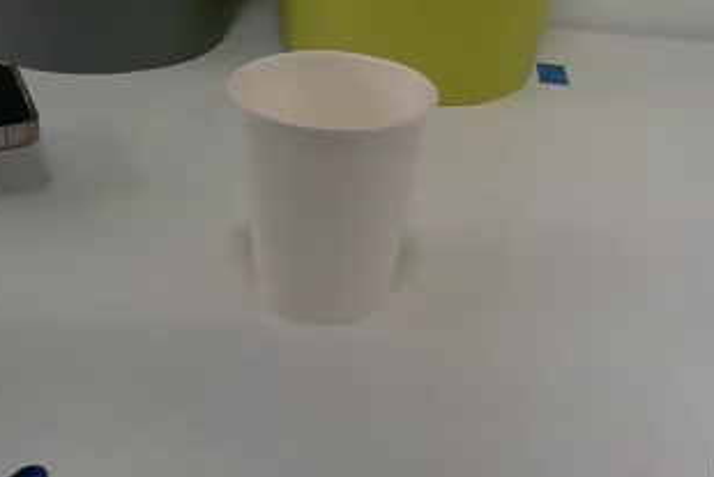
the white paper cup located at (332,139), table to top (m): 0.08
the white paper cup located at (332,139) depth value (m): 0.28
